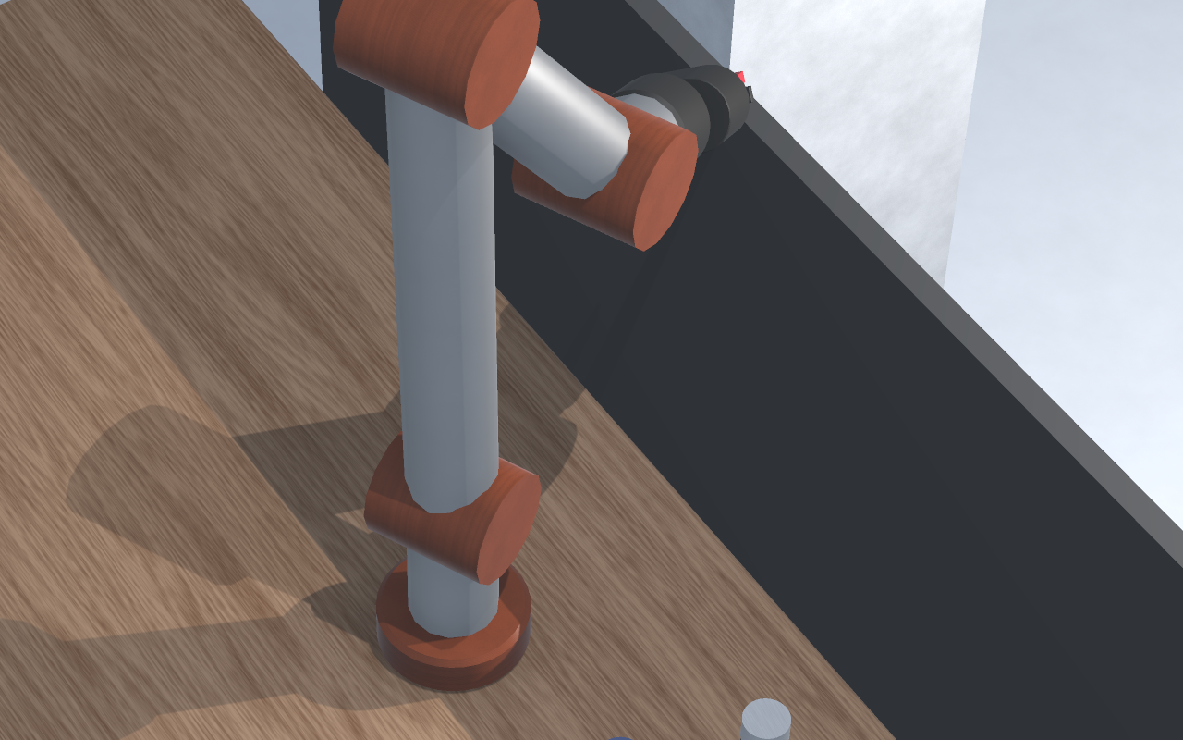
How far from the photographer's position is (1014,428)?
7.922ft

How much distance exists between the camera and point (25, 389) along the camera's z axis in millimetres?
2638

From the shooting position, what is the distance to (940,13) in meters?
3.304

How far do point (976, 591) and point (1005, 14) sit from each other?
1.702 m

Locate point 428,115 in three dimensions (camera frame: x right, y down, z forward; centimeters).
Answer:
(-9.4, -14.6, 206.1)

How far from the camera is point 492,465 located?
2.340 m

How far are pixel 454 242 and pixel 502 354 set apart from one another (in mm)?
529

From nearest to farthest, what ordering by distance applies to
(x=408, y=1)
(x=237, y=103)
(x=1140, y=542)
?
(x=408, y=1), (x=1140, y=542), (x=237, y=103)

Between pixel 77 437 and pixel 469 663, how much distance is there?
366 millimetres

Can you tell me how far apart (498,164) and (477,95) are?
3.077 feet

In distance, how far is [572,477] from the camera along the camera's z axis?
2.596 m

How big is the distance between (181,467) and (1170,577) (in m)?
0.726

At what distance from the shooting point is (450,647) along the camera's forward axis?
2.451 m

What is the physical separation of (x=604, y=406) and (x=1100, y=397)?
3.091 feet

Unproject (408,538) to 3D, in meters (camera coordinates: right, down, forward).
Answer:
(-0.121, 0.112, 2.375)

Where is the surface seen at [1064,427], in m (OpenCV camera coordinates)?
(0.313, 0.038, 2.379)

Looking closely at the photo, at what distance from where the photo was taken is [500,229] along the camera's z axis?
3.019 metres

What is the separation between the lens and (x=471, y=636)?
96.72 inches

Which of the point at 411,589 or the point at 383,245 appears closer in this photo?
the point at 411,589

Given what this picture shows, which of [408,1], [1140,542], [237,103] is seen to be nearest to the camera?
[408,1]

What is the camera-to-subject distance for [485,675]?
246.0 centimetres

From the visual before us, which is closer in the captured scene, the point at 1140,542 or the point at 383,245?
the point at 1140,542

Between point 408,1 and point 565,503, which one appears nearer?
point 408,1
